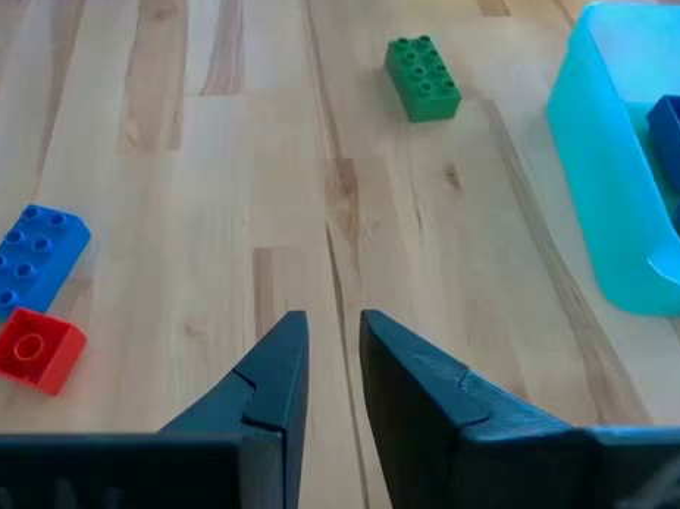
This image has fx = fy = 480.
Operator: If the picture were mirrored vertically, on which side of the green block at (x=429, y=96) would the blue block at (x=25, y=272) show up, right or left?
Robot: left
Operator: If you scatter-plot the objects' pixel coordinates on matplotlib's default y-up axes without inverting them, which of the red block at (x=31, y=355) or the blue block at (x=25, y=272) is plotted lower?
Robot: the blue block
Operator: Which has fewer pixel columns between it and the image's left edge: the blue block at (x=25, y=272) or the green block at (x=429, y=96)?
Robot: the blue block
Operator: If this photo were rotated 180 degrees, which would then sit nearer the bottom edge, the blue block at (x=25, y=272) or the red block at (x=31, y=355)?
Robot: the blue block
